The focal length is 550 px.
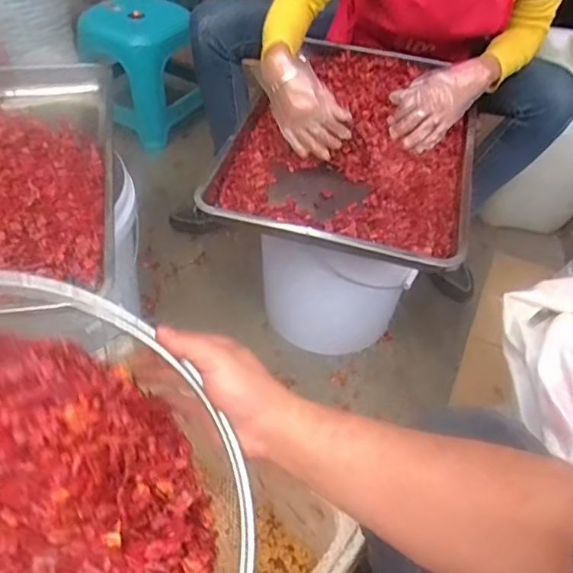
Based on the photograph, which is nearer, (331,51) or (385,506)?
(385,506)

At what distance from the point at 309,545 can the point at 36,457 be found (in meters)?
0.484

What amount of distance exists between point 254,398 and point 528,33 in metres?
0.832

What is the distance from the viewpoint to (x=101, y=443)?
1.435 feet

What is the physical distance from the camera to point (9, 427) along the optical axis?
0.430 metres

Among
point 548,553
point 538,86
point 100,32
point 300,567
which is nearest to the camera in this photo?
point 548,553

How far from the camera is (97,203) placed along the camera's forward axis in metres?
0.775

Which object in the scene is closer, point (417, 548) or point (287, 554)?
point (417, 548)

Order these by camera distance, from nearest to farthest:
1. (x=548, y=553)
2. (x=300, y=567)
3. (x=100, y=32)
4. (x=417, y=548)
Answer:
(x=548, y=553) → (x=417, y=548) → (x=300, y=567) → (x=100, y=32)

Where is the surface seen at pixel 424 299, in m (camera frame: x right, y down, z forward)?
(0.316, 0.029, 1.263)

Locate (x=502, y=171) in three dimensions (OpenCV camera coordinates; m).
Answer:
(0.422, -0.224, 1.080)

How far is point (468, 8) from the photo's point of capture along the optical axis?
90.0 cm

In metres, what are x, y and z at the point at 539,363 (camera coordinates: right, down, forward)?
(0.301, 0.091, 0.659)

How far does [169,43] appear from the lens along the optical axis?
1.374 metres

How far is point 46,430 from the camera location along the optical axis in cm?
43.7

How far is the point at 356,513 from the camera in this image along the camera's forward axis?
39.6cm

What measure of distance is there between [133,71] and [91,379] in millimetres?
1147

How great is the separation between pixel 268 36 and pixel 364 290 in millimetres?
465

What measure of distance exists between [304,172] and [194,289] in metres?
0.448

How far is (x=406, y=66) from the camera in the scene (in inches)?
40.72

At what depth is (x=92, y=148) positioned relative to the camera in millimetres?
904

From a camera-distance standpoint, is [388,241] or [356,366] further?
[356,366]

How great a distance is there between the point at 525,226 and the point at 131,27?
111.8cm
